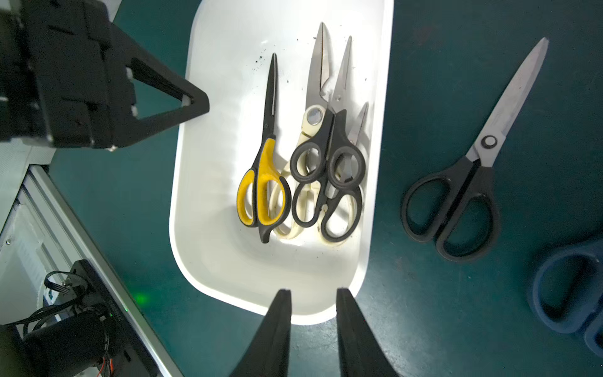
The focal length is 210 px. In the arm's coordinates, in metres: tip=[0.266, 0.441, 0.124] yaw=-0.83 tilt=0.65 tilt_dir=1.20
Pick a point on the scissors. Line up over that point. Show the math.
Scissors: at (468, 178)
Spot straight below the gripper: (337, 261)
Gap right in the image: about 0.103 m
Gap up in the image: about 0.066 m
Image right, in the arm's axes = (cos(yaw), sin(yaw)) = (cos(-0.83), sin(-0.83)) = (0.675, -0.738)
Image up, in the arm's axes = (-sin(yaw), cos(yaw)) = (0.738, 0.675)
Move = gap right * image right + gap up * image up = 0.103 * (0.675, -0.738) + 0.066 * (0.738, 0.675) = (0.118, -0.031) m
New position = tip + move = (0.266, 0.441) + (0.118, -0.031) = (0.384, 0.410) m
Distance to move = sqrt(0.118^2 + (-0.031)^2) = 0.122 m
Lined up before moving (within 0.02 m)? 0.122 >= 0.02, so no
